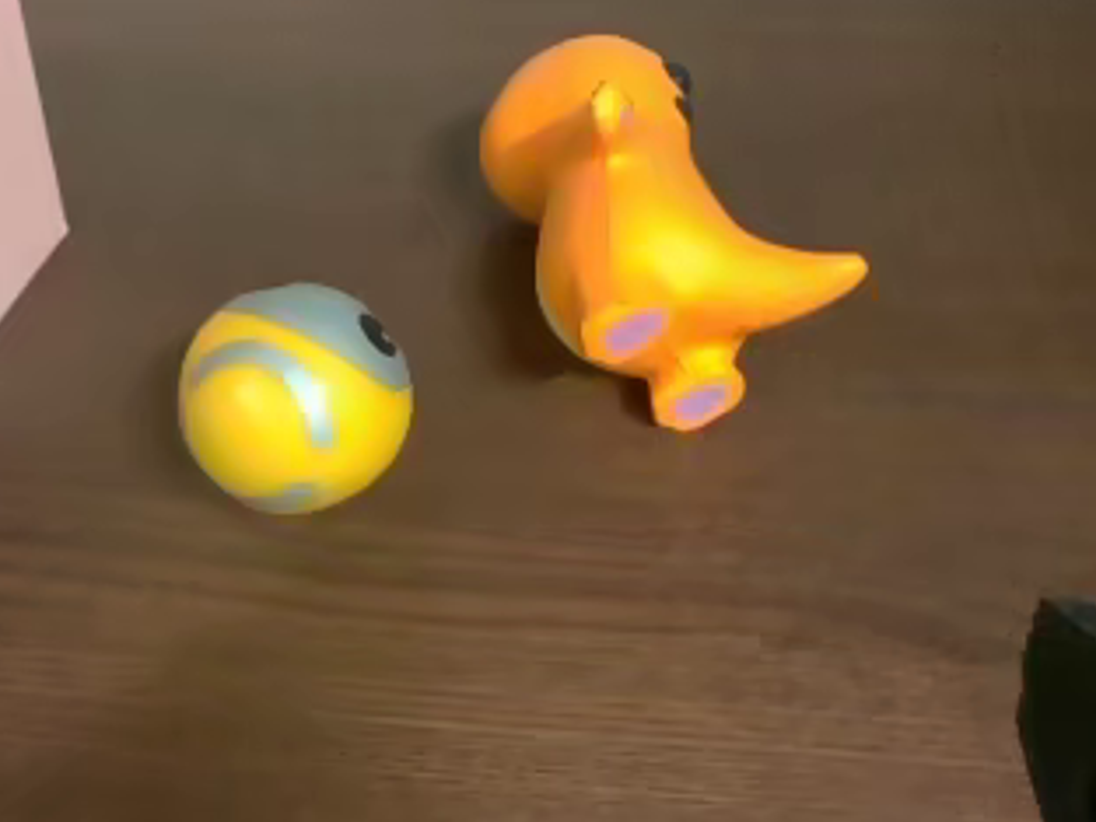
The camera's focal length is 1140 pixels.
From the image, the width of the yellow ball at column 295, row 400 is estimated at 2 in.
In the real scene, the orange dinosaur at column 660, row 281 and the yellow ball at column 295, row 400 are separated by 4 in, point to point.
